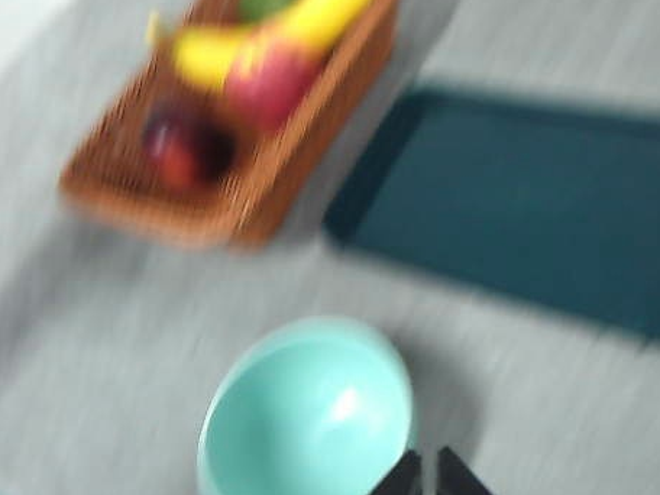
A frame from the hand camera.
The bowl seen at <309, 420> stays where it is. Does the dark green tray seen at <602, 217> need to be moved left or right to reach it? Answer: left
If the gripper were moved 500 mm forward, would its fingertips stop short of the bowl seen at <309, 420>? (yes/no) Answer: no
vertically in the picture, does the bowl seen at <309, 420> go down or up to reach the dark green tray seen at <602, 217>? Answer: up
